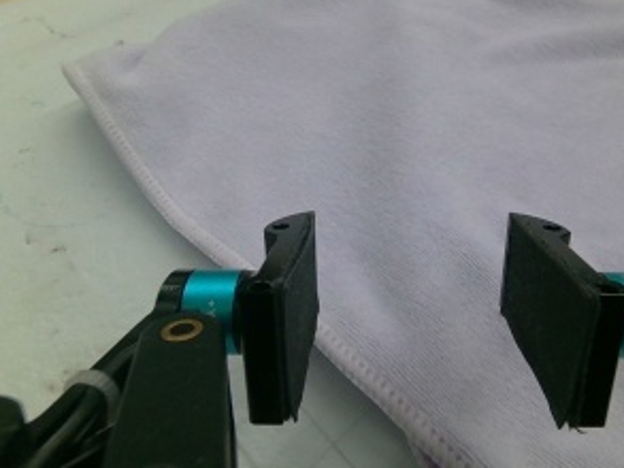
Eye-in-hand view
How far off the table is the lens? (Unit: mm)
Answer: 146 millimetres
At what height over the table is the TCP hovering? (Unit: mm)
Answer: 52 millimetres
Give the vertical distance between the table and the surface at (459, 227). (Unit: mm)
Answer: 0 millimetres
